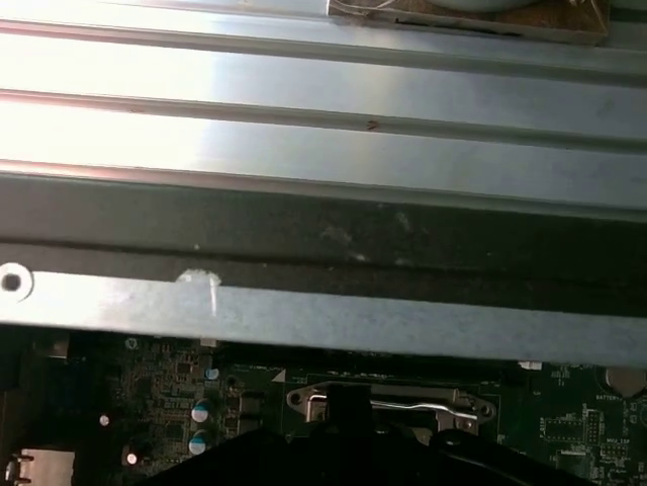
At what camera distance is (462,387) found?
0.196 m

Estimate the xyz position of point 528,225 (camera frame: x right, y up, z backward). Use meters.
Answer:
(0.026, 0.003, -0.049)

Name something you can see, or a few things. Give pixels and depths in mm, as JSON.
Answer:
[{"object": "silvery lever", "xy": [409, 406], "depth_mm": 193}]

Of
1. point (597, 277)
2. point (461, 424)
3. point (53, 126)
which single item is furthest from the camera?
point (53, 126)

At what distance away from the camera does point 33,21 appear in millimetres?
225

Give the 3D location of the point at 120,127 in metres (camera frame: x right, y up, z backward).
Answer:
(-0.112, 0.067, -0.223)

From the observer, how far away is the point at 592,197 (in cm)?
22.3

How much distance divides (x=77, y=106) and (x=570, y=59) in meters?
0.284

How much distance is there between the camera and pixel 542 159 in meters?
0.227

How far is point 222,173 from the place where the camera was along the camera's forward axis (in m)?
0.223

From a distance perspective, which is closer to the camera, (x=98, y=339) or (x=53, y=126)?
(x=98, y=339)

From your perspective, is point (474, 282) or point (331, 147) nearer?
point (474, 282)

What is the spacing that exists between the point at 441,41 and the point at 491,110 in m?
0.050

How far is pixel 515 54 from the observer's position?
230 millimetres

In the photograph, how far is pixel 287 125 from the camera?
227mm

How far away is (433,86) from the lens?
0.229 meters

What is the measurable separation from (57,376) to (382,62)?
234 mm

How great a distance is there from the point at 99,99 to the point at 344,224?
0.231 metres
